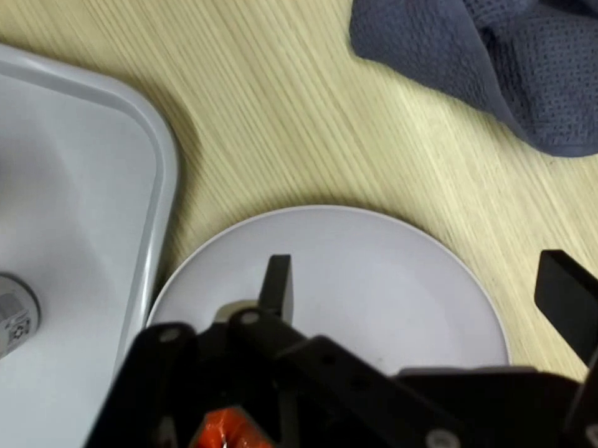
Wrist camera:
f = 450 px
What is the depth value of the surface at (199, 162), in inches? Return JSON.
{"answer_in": 12.4}

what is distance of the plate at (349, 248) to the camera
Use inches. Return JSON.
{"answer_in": 12.3}

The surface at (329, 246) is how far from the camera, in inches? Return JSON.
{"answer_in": 12.4}

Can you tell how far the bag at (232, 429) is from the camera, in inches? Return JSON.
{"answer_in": 11.6}

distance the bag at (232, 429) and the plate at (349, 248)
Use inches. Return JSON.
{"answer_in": 5.5}

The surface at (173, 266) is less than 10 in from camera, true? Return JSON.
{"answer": false}

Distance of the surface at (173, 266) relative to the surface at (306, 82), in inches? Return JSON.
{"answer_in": 6.3}

